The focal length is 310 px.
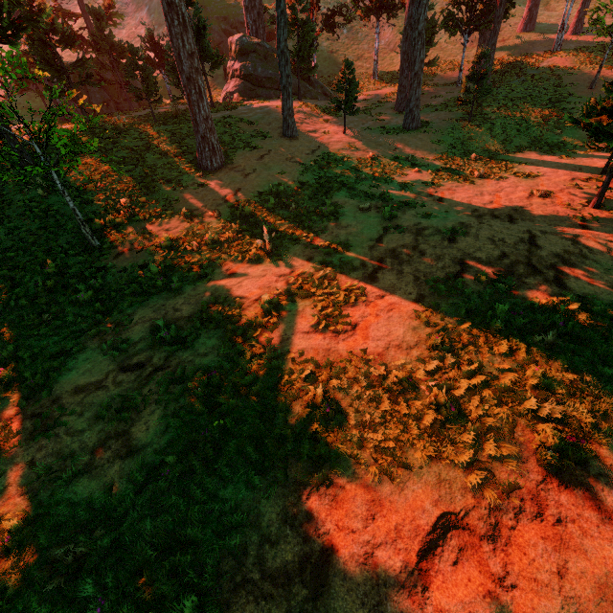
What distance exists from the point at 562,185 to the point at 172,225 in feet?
52.7

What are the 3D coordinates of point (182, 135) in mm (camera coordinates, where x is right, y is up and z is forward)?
(-6614, 9117, 16344)

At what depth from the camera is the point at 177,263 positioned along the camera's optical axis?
9.88 metres

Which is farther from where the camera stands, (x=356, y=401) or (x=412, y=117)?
(x=412, y=117)

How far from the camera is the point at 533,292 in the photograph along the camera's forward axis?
22.7ft

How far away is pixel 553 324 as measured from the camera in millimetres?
6066

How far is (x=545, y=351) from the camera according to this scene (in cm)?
555

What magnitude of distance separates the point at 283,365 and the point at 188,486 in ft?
8.25

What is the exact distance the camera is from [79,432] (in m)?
5.63

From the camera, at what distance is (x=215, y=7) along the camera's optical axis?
31.5 m

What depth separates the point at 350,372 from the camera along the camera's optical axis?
19.1ft

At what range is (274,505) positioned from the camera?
14.1 feet

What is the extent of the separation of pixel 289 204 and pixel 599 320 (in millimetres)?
10021

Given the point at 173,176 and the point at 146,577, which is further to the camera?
the point at 173,176

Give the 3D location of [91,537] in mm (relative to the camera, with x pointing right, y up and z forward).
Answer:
(-2962, -3187, 4223)

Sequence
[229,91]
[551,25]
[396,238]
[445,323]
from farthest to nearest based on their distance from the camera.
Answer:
[551,25] → [229,91] → [396,238] → [445,323]

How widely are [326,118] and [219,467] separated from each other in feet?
74.8

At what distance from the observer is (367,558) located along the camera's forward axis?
12.3 ft

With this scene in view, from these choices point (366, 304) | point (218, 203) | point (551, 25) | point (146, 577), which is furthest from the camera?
point (551, 25)

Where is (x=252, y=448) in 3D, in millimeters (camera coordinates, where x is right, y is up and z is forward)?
(-857, -2253, 4855)

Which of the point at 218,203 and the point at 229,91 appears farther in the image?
the point at 229,91

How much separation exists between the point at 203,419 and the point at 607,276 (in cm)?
963

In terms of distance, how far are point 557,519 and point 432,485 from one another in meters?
1.45
